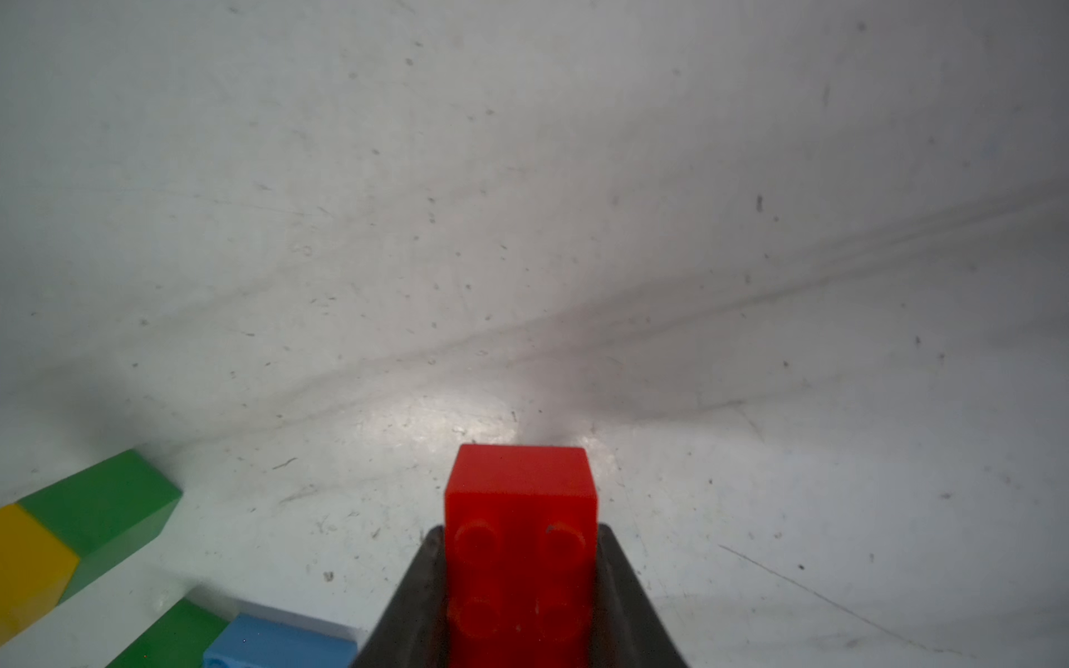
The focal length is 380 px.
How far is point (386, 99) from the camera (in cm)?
12.6
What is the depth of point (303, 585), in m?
0.174
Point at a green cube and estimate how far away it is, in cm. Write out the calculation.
Location: (106, 509)
Opposite edges: (84, 470), (125, 558)
Apparent span = sqrt((125 - 84)**2 + (558 - 470)**2) = 97 px
Real span ~ 3.8 cm
Depth = focal length * real span / apparent span = 380 * 3.8 / 97 = 14.9 cm
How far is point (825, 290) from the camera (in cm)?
12.1
